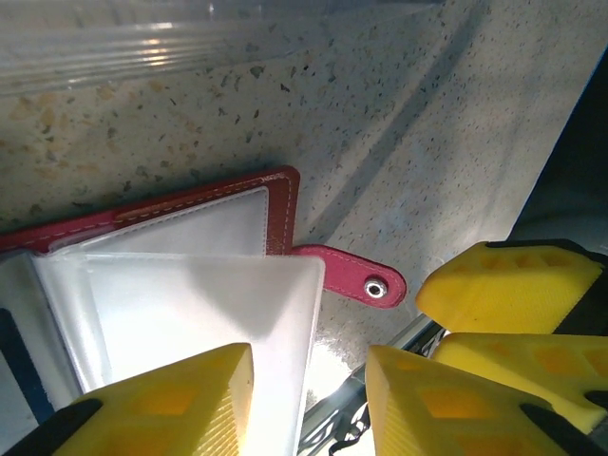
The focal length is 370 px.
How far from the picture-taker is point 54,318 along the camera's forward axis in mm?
82

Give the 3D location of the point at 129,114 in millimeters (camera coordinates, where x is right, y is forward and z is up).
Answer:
(-39, 82, 25)

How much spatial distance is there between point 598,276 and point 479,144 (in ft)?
0.485

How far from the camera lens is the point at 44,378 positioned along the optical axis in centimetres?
8.6

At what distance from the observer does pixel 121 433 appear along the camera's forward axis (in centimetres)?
5.7

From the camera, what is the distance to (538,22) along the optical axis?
0.745ft

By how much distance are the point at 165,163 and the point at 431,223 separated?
8.34 inches

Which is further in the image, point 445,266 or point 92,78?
point 445,266

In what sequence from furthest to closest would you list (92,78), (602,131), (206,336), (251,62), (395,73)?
(602,131) > (395,73) > (206,336) > (251,62) > (92,78)

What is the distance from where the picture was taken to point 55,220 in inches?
3.19

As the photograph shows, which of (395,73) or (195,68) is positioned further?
(395,73)

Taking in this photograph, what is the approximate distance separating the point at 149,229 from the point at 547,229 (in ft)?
2.027

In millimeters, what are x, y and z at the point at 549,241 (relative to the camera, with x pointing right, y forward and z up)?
(100, 150, -6)

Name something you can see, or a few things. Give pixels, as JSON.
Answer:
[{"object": "pocket leaf", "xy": [285, 313]}]

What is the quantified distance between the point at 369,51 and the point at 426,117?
65 mm

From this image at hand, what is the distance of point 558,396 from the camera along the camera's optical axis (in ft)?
0.293

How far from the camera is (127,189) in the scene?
0.090 meters

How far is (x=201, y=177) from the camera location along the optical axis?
104 mm
